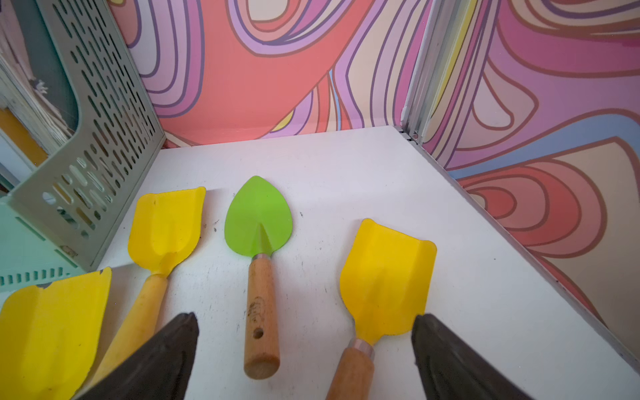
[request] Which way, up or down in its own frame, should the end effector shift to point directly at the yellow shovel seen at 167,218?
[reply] down
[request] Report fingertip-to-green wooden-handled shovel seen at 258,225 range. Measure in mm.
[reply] 162 mm
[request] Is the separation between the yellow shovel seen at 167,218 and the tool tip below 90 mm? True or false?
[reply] false
